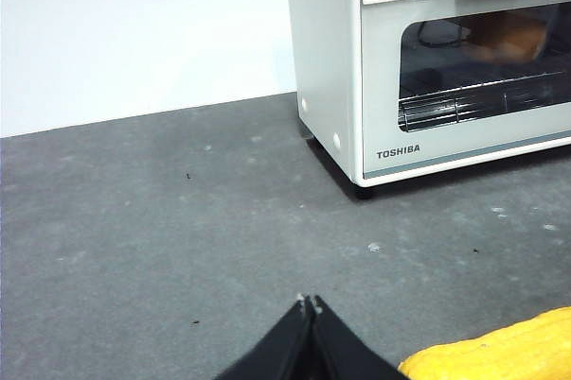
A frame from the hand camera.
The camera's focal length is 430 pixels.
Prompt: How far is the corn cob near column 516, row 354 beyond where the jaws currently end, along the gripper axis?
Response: 6.3cm

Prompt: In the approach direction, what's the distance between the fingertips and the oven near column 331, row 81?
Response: 30.3cm

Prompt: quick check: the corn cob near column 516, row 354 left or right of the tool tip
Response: right

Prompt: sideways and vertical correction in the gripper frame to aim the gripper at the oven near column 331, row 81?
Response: 1.9cm to the right; 5.5cm up

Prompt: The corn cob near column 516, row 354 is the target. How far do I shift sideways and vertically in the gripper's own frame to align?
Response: 9.6cm to the right; 5.8cm down

